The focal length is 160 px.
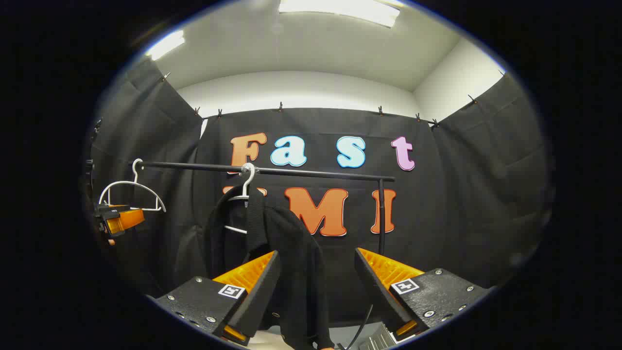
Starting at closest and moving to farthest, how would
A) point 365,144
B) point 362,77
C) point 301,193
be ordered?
point 301,193, point 365,144, point 362,77

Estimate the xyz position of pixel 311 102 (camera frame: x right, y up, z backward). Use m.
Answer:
(-0.013, 1.253, -2.001)

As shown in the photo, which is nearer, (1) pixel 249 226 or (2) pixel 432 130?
(1) pixel 249 226

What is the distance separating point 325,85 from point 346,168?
2049 millimetres

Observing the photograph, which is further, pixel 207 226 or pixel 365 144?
pixel 365 144

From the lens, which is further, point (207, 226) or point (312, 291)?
point (207, 226)

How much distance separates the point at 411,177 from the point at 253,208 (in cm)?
107.4

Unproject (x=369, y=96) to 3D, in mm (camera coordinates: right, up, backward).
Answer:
(949, 1545, -2132)

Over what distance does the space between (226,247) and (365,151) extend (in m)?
1.020

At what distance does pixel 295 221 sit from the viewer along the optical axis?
0.947 ft

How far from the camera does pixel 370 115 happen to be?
117.0cm

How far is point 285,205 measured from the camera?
35.57 inches

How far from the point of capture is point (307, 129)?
112.5 centimetres

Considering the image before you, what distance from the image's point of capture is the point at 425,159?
993mm

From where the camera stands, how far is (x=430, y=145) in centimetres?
102.5

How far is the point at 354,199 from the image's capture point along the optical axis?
36.18 inches

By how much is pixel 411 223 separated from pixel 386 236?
8.70 inches

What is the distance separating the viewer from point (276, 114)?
119.2cm

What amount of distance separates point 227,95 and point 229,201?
2.322m

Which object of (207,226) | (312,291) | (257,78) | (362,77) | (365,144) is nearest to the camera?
(312,291)

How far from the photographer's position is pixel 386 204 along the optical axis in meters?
0.914

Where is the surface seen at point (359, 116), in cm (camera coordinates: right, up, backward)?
(40.1, 59.4, -116.8)

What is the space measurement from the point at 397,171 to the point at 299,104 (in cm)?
104.3
